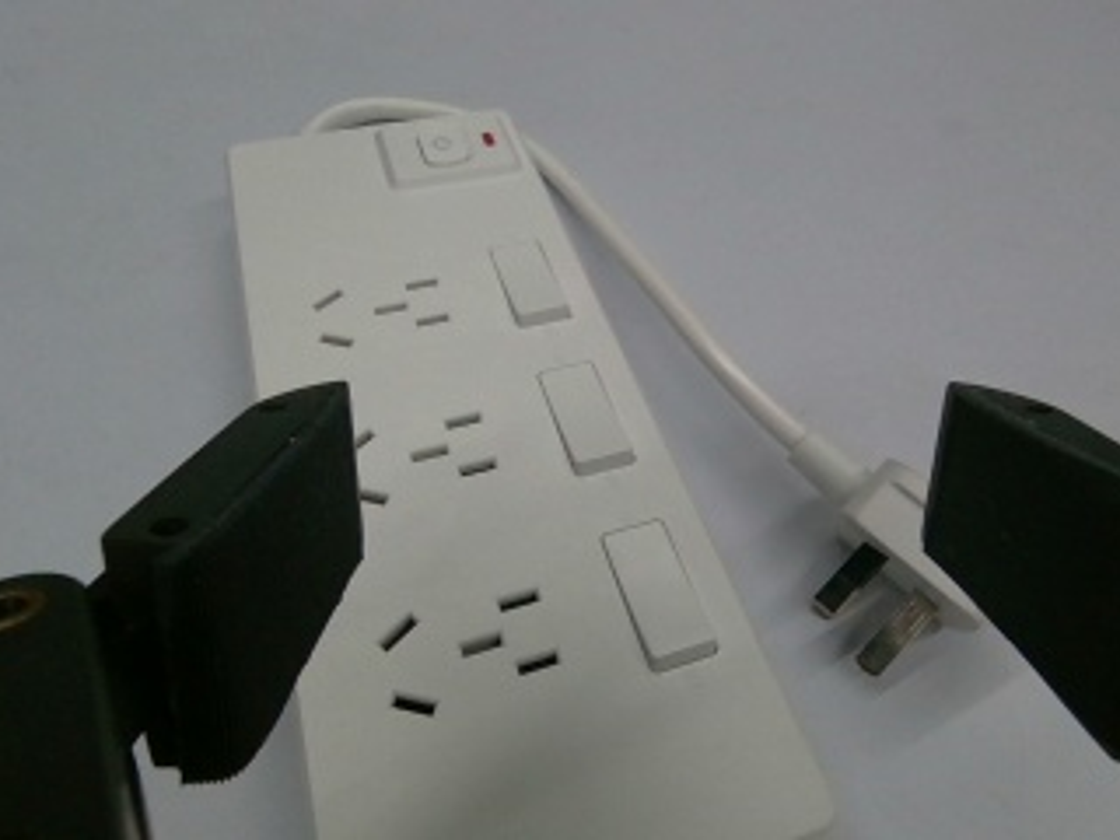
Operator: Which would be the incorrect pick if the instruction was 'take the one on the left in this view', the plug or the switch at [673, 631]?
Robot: The plug
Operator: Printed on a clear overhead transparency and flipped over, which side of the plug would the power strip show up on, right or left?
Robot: Right
